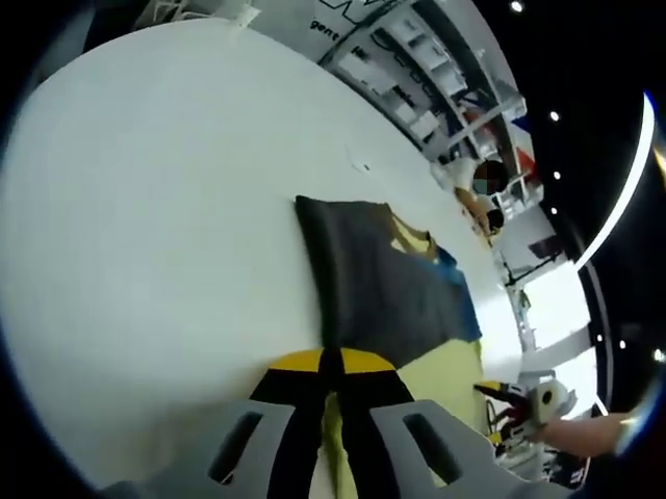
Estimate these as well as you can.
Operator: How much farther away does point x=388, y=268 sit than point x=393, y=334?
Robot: 1.5 in
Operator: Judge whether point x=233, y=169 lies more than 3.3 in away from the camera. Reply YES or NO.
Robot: YES
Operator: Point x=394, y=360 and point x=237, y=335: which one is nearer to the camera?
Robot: point x=237, y=335
